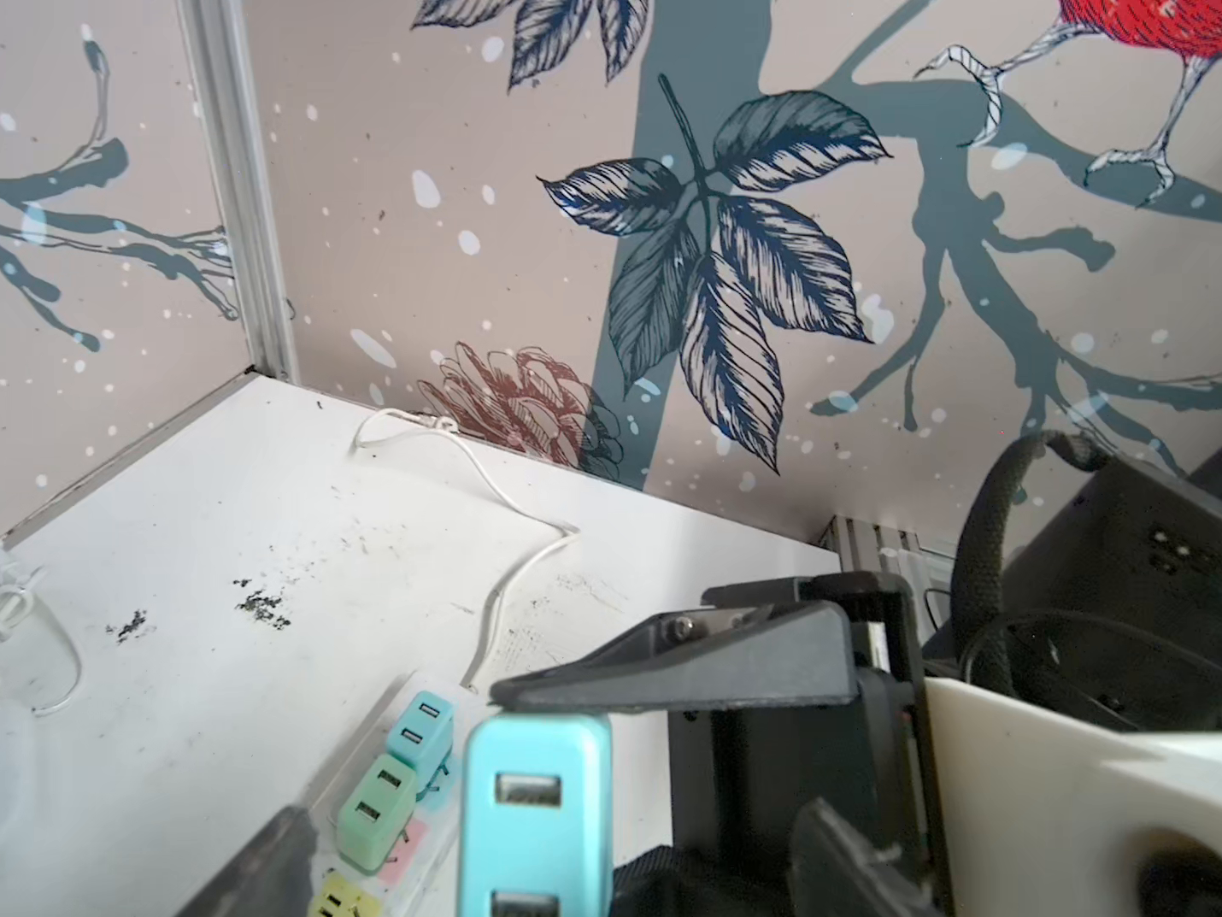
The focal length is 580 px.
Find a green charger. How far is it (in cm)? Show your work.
Location: (373, 817)
Edges: (350, 796), (402, 829)
Span in pixels = sqrt((402 - 350)^2 + (829 - 796)^2) = 62 px
Actual span ≈ 3.3 cm
Depth = focal length * actual span / span in pixels = 580 * 3.3 / 62 = 30.9 cm
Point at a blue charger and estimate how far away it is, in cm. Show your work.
Location: (532, 895)
Edges: (460, 847), (611, 854)
Span in pixels = sqrt((611 - 460)^2 + (854 - 847)^2) = 151 px
Actual span ≈ 2.8 cm
Depth = focal length * actual span / span in pixels = 580 * 2.8 / 151 = 10.8 cm
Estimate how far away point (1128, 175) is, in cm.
41.9
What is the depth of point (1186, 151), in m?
0.404
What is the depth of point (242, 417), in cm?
64.6
